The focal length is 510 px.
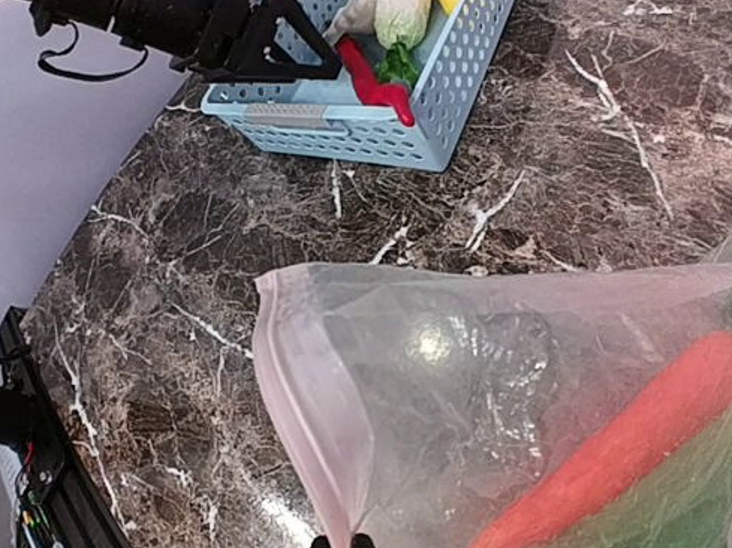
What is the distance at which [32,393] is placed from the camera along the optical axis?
482 millimetres

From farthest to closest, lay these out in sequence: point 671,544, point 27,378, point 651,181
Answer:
point 27,378
point 651,181
point 671,544

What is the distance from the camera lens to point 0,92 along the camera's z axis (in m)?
0.479

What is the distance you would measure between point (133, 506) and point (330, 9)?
1.599 feet

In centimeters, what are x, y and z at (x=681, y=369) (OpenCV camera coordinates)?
(16.5, 4.7, 22.9)

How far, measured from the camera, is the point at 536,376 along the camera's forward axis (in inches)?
9.68

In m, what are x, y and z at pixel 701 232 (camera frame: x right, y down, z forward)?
(0.206, -0.027, 0.268)

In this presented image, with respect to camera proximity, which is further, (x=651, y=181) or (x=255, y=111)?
(x=255, y=111)

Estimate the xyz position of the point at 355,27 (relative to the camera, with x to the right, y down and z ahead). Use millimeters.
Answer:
(-8, -227, 437)

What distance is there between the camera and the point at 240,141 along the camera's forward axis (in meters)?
0.497

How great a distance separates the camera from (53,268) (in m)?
0.581

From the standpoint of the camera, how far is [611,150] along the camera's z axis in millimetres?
317

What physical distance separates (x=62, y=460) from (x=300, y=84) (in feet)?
1.408

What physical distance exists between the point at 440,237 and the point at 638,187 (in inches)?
5.46

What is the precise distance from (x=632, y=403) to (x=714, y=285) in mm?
92

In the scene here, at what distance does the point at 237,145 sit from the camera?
0.495 metres

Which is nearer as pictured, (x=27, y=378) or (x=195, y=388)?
(x=195, y=388)

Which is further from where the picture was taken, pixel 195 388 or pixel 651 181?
pixel 195 388

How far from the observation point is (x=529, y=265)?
0.311m

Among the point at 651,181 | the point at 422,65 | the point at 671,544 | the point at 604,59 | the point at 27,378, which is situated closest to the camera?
the point at 671,544

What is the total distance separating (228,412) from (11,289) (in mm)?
459

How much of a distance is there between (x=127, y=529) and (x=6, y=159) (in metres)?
0.465

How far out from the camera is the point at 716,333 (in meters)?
0.236
